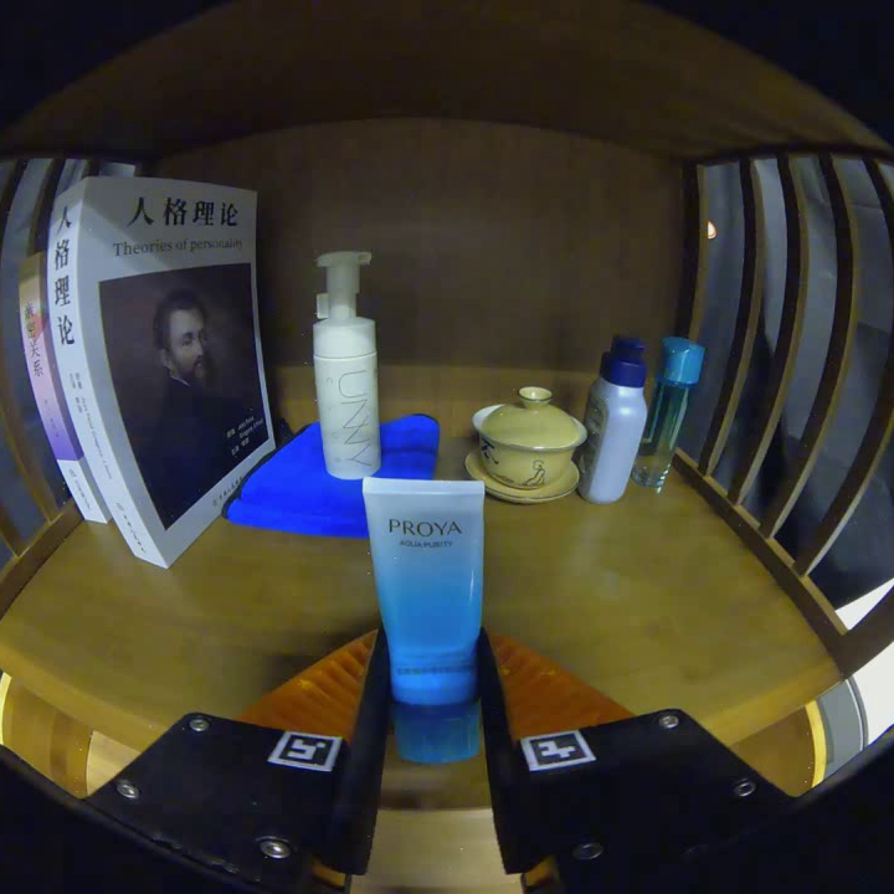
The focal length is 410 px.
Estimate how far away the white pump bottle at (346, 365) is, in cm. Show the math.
Real span ≈ 4.1 cm
Edge pixels: (313, 368), (376, 363)
Apparent span = sqrt((376 - 313)^2 + (368 - 363)^2) = 63 px
Distance = focal length * real span / apparent span = 410 * 4.1 / 63 = 26.7 cm
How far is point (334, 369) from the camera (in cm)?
24.4
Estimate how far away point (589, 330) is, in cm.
33.4
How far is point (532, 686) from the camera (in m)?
0.10
